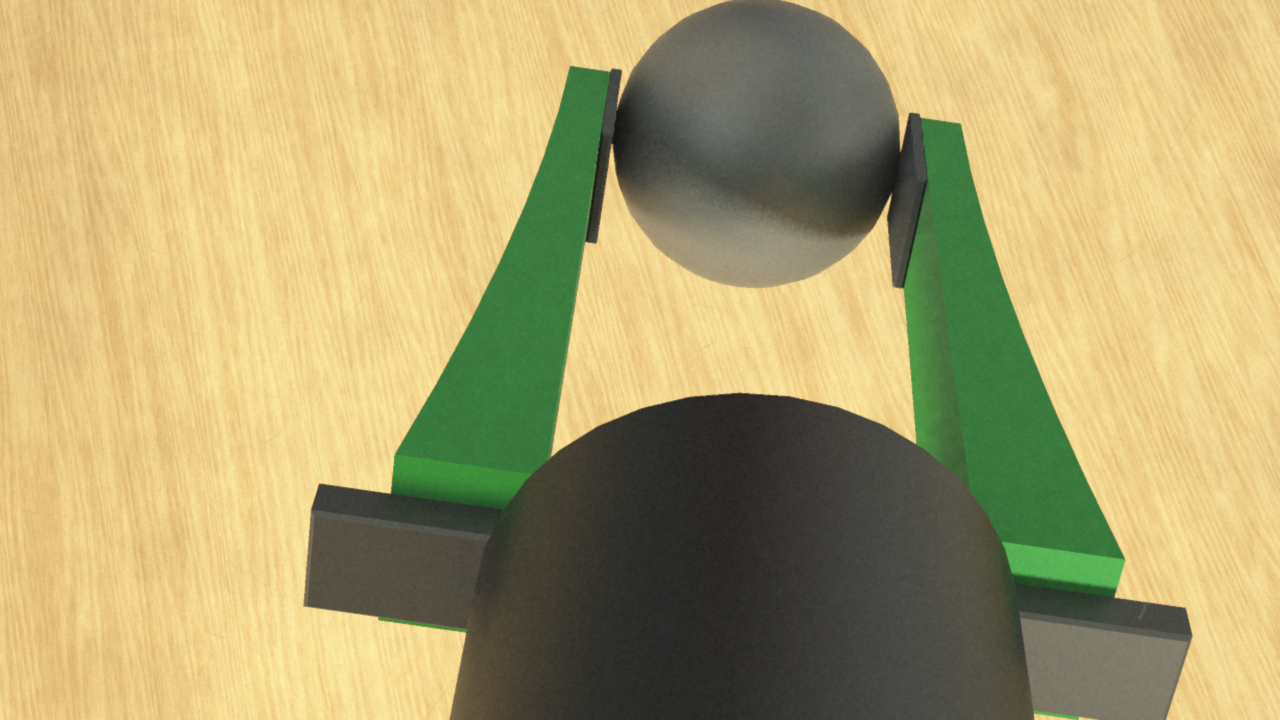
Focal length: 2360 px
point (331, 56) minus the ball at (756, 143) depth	134 centimeters
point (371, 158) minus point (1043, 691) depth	137 centimeters
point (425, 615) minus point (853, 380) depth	-128 centimeters
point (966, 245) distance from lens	31 centimeters
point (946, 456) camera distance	28 centimeters
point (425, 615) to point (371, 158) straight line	139 centimeters
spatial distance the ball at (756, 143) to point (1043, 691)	11 centimeters
